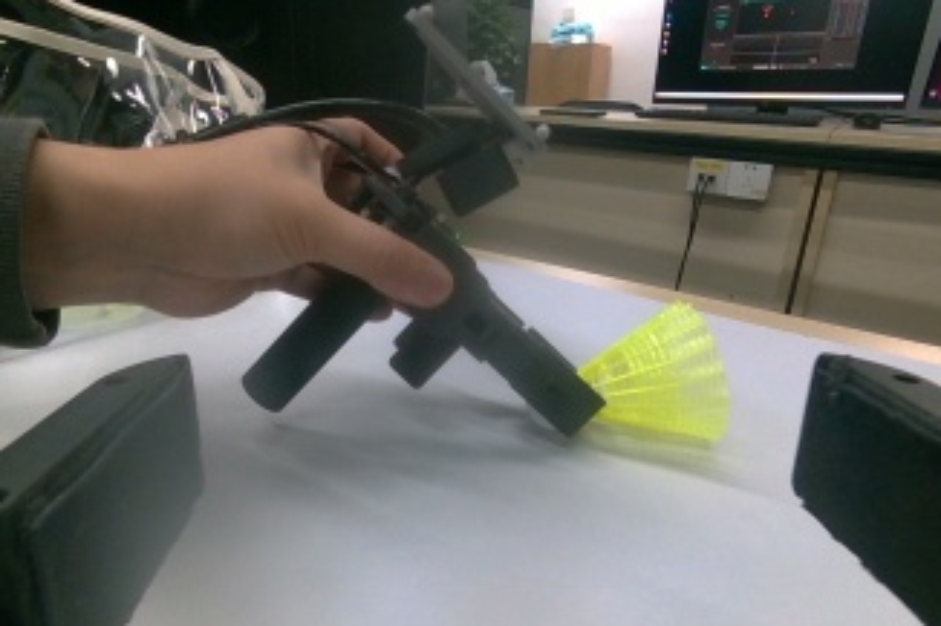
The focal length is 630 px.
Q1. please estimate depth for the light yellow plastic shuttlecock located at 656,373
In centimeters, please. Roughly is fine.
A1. Roughly 27 cm.

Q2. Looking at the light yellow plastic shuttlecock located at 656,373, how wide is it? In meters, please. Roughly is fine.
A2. 0.05 m, roughly.

